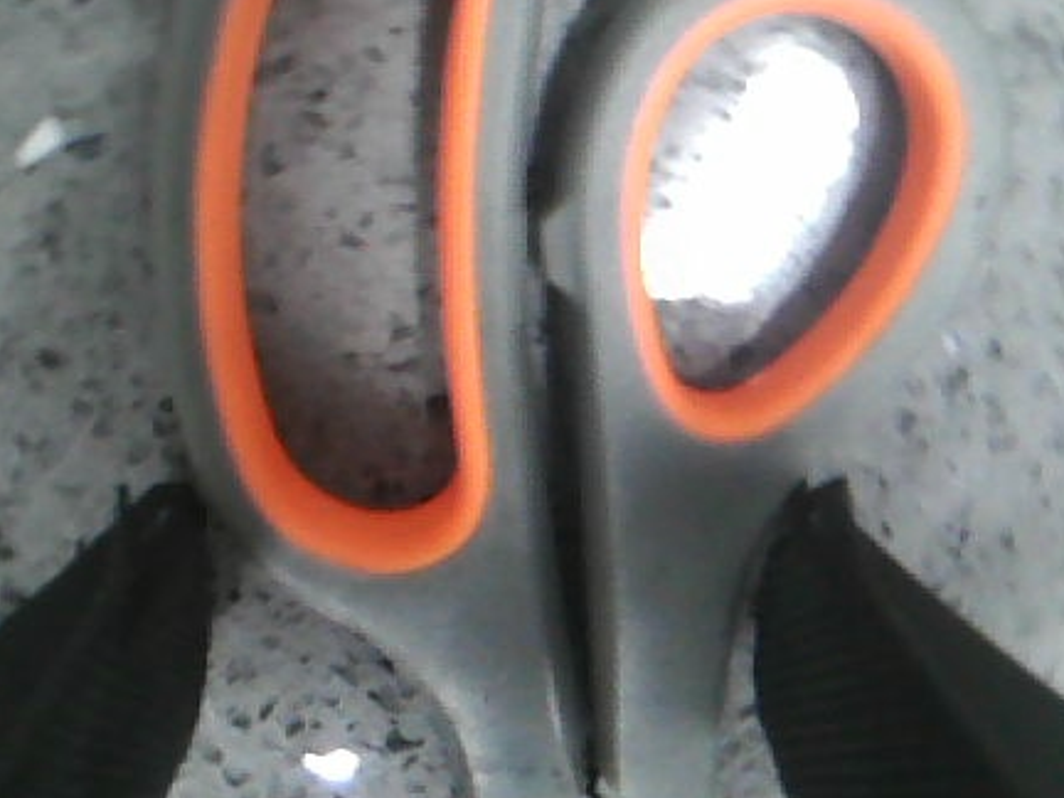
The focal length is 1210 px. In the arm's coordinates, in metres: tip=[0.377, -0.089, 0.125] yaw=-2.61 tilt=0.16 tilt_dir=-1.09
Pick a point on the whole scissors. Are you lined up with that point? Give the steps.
Whole scissors: at (589, 740)
Spot straight below the gripper: (484, 586)
Offset right in the image ~ 0.011 m
Offset up in the image ~ -0.016 m
Image right, in the arm's axes = (cos(yaw), sin(yaw)) = (cos(-2.61), sin(-2.61)) = (-0.862, -0.507)
Image up, in the arm's axes = (-sin(yaw), cos(yaw)) = (0.507, -0.862)
Move = offset right * image right + offset up * image up = 0.011 * (-0.862, -0.507) + (-0.016) * (0.507, -0.862) = (-0.018, 0.008) m
Target = tip + move = (0.377, -0.089) + (-0.018, 0.008) = (0.359, -0.081) m
Distance to move = sqrt((-0.018)**2 + 0.008**2) = 0.01970 m
Lined up (within 0.02 m)? 0.01970 < 0.02, so yes
